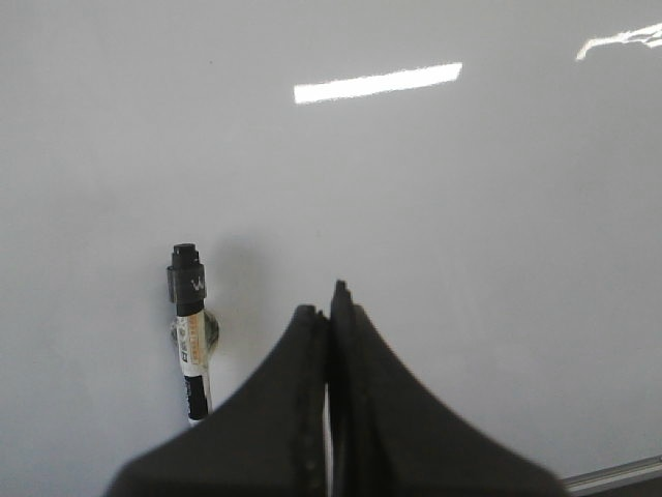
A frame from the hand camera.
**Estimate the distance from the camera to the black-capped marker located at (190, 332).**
The camera is separated from the black-capped marker located at (190, 332) by 0.305 m.

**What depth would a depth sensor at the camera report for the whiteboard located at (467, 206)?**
The distance between the lens and the whiteboard located at (467, 206) is 0.340 m.

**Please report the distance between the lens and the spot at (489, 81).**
The spot at (489, 81) sits 0.328 m from the camera.

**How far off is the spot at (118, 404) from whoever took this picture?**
Seen from the camera, the spot at (118, 404) lies at a depth of 0.335 m.

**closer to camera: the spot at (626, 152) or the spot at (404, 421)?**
Of the two, the spot at (626, 152) and the spot at (404, 421), the one nearest the camera is the spot at (404, 421).

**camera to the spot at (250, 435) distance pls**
The camera depth at the spot at (250, 435) is 0.066 m.

